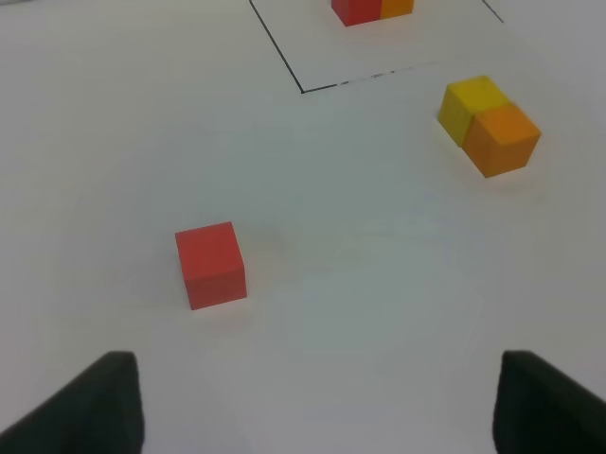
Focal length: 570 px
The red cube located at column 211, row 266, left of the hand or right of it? Left.
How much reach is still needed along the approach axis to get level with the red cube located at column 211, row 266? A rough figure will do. 24 cm.
